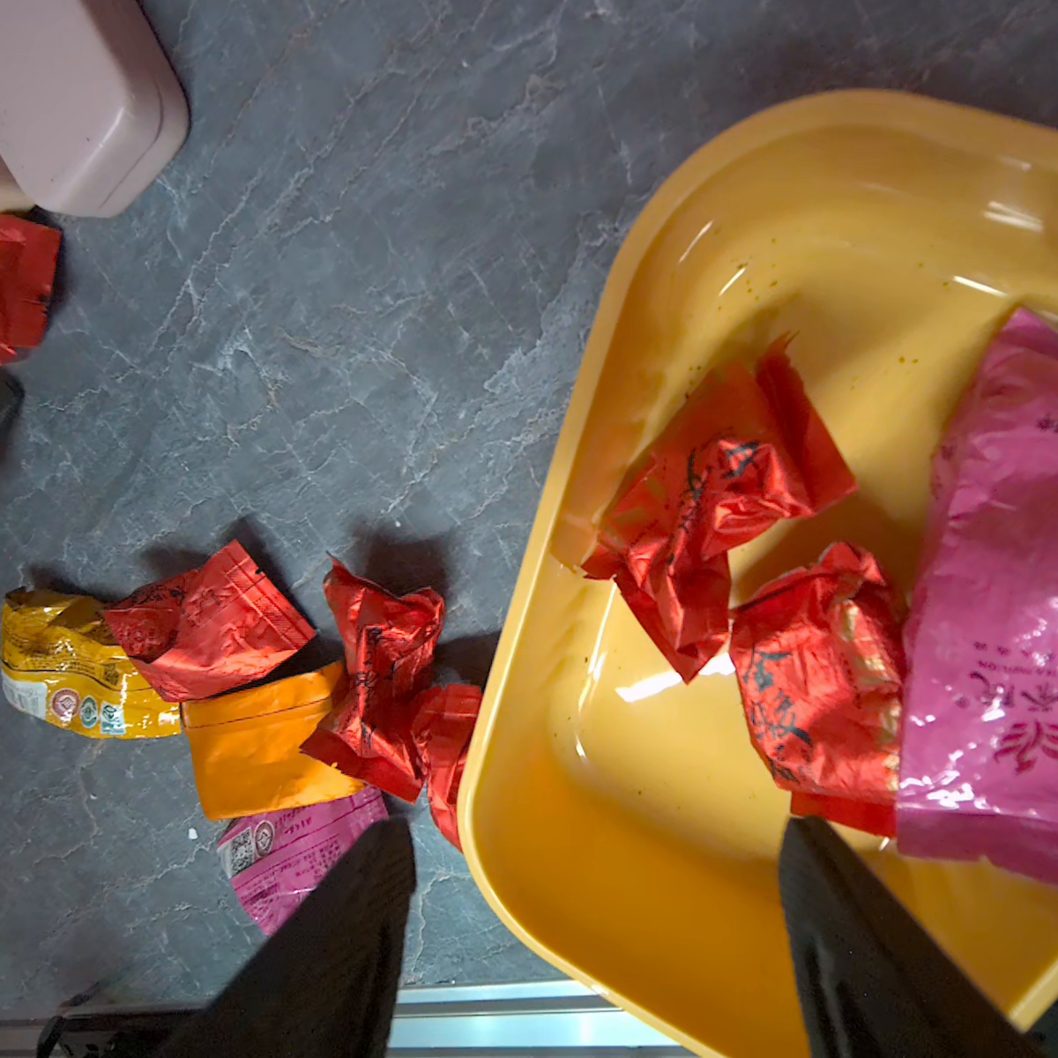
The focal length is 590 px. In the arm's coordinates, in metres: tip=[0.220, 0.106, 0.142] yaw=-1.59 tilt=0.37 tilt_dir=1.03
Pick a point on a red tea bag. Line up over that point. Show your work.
Red tea bag: at (742, 465)
Where the gripper would land: (682, 633)
Error right in the picture ≈ 0.012 m
Error up in the picture ≈ 0.045 m
Picture right, in the arm's axes = (cos(yaw), sin(yaw)) = (cos(-1.59), sin(-1.59)) = (-0.019, -1.000)
Picture up, in the arm's axes = (-sin(yaw), cos(yaw)) = (1.000, -0.019)
Move = error right × picture right + error up × picture up = 0.012 × (-0.019, -1.000) + 0.045 × (1.000, -0.019) = (0.045, -0.013) m
Goal = tip + move = (0.220, 0.106) + (0.045, -0.013) = (0.265, 0.093) m
Length of the move = √(0.045² + (-0.013)²) = 0.047 m
Already lined up (within 0.02 m)? 0.047 ≥ 0.02, so no
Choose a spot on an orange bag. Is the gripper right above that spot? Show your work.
Orange bag: at (249, 729)
Where the gripper would land: (682, 633)
Error right in the picture ≈ -0.203 m
Error up in the picture ≈ -0.089 m
Picture right, in the arm's axes = (cos(yaw), sin(yaw)) = (cos(-1.59), sin(-1.59)) = (-0.019, -1.000)
Picture up, in the arm's axes = (-sin(yaw), cos(yaw)) = (1.000, -0.019)
Move = error right × picture right + error up × picture up = -0.203 × (-0.019, -1.000) + (-0.089) × (1.000, -0.019) = (-0.085, 0.205) m
Goal = tip + move = (0.220, 0.106) + (-0.085, 0.205) = (0.135, 0.311) m
Length of the move = √((-0.085)² + 0.205²) = 0.222 m
Lined up (within 0.02 m)? 0.222 ≥ 0.02, so no
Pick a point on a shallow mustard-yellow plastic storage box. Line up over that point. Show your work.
Shallow mustard-yellow plastic storage box: at (866, 222)
Where the gripper would land: (682, 633)
Error right in the picture ≈ 0.039 m
Error up in the picture ≈ 0.105 m
Picture right, in the arm's axes = (cos(yaw), sin(yaw)) = (cos(-1.59), sin(-1.59)) = (-0.019, -1.000)
Picture up, in the arm's axes = (-sin(yaw), cos(yaw)) = (1.000, -0.019)
Move = error right × picture right + error up × picture up = 0.039 × (-0.019, -1.000) + 0.105 × (1.000, -0.019) = (0.104, -0.041) m
Goal = tip + move = (0.220, 0.106) + (0.104, -0.041) = (0.324, 0.065) m
Length of the move = √(0.104² + (-0.041)²) = 0.112 m
Already lined up (within 0.02 m)? 0.112 ≥ 0.02, so no
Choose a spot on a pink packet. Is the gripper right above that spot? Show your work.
Pink packet: at (1042, 729)
Where the gripper would land: (682, 633)
Error right in the picture ≈ 0.086 m
Error up in the picture ≈ -0.006 m
Picture right, in the arm's axes = (cos(yaw), sin(yaw)) = (cos(-1.59), sin(-1.59)) = (-0.019, -1.000)
Picture up, in the arm's axes = (-sin(yaw), cos(yaw)) = (1.000, -0.019)
Move = error right × picture right + error up × picture up = 0.086 × (-0.019, -1.000) + (-0.006) × (1.000, -0.019) = (-0.008, -0.086) m
Goal = tip + move = (0.220, 0.106) + (-0.008, -0.086) = (0.212, 0.020) m
Length of the move = √((-0.008)² + (-0.086)²) = 0.086 m
Lined up (within 0.02 m)? 0.086 ≥ 0.02, so no
